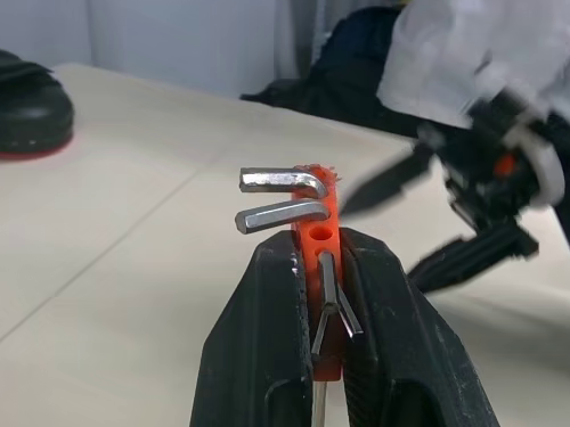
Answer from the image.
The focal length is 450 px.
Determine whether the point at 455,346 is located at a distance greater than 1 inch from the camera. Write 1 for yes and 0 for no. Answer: 1
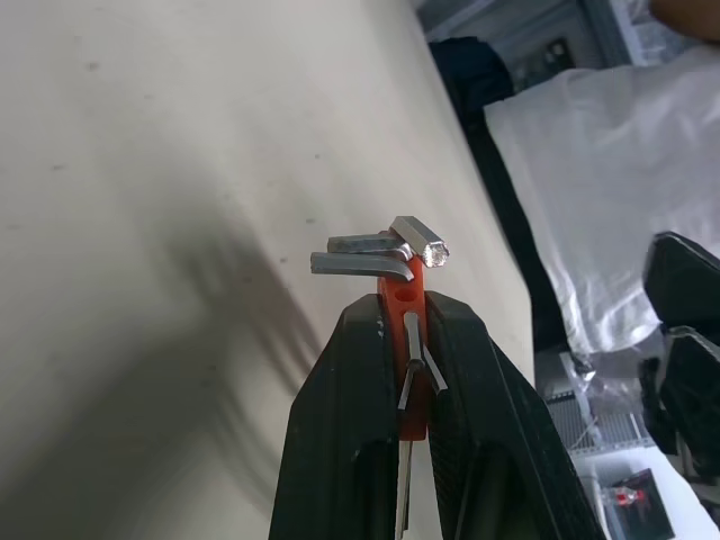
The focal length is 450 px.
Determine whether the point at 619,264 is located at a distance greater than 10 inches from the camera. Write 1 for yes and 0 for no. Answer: 1
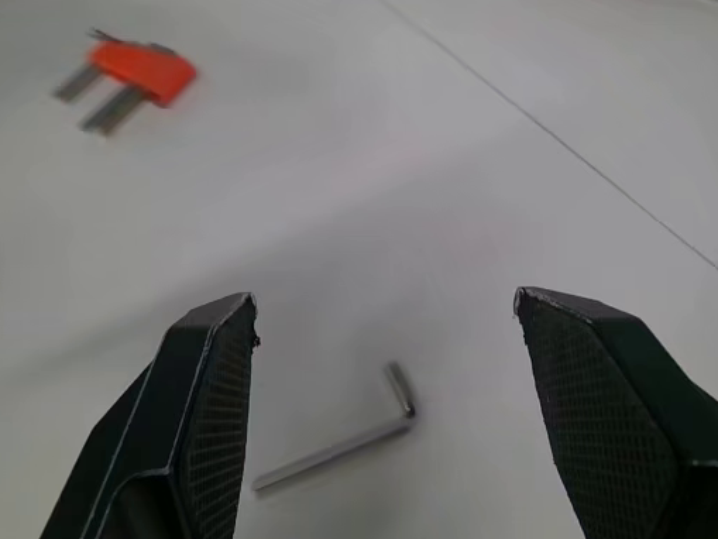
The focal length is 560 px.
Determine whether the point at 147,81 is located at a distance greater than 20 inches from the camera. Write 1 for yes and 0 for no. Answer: 0
